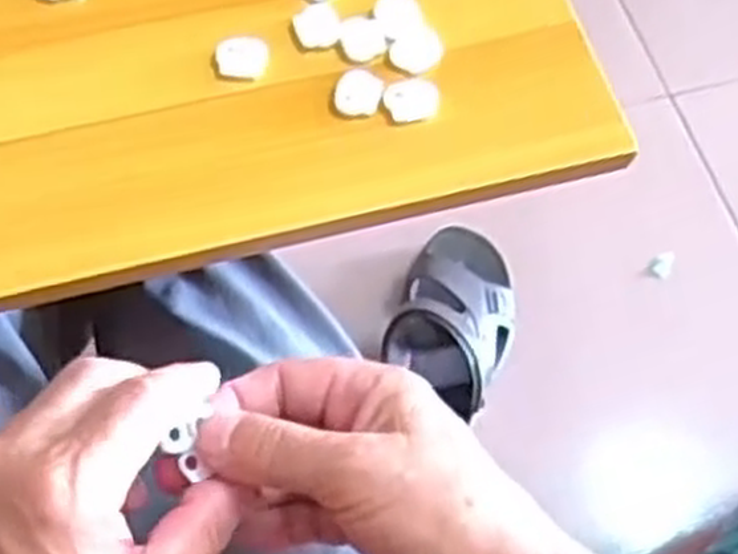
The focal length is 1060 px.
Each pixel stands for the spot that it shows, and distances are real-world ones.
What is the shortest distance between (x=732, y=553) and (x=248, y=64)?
17.94 inches

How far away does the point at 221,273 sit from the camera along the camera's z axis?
21.76 inches

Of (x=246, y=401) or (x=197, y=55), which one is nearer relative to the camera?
(x=246, y=401)

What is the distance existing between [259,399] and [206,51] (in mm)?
180

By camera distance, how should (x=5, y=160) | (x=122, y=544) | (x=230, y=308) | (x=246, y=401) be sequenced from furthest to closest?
(x=230, y=308) → (x=5, y=160) → (x=246, y=401) → (x=122, y=544)

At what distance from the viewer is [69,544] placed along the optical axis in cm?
30.9

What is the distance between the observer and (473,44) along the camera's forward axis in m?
0.492

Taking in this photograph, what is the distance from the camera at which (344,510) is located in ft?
1.111

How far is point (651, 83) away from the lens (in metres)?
1.168

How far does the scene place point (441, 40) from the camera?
49.4cm

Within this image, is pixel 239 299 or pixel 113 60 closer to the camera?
pixel 113 60

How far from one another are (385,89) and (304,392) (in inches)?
6.27

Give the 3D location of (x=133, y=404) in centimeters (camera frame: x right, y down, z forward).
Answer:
(-7.6, 4.1, 33.6)

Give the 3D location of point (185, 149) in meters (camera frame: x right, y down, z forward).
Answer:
(-0.085, -0.059, 0.485)

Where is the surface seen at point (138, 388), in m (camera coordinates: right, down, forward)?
(-0.076, 0.037, 0.344)

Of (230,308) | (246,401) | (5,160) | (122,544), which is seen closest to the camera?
(122,544)

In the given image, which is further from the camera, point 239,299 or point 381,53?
point 239,299

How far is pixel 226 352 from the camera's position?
20.94 inches

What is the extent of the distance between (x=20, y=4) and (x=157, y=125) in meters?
0.090

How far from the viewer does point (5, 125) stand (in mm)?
478

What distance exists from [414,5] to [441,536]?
0.268 metres

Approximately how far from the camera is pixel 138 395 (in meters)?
0.340

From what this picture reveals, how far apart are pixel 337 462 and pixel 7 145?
240 mm
